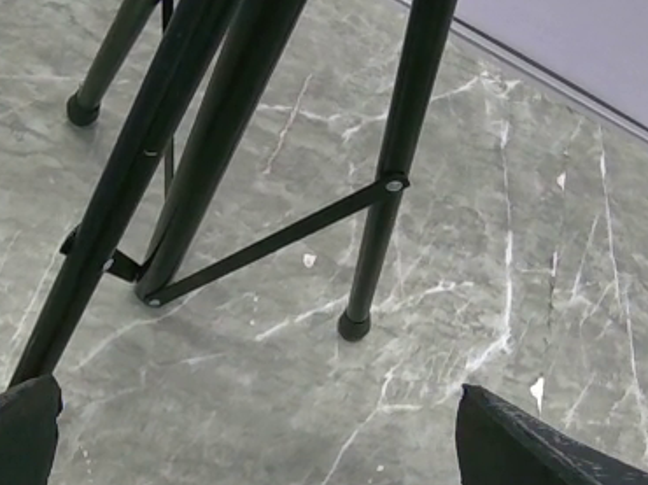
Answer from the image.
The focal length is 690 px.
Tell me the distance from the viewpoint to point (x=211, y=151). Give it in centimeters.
26.3 cm
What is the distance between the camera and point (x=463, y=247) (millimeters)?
496 mm
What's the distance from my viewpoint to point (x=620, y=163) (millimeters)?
621 mm
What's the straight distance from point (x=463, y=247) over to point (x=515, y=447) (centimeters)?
39.2 cm
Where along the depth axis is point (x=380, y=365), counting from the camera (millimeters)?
419 mm
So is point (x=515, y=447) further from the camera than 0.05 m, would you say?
yep
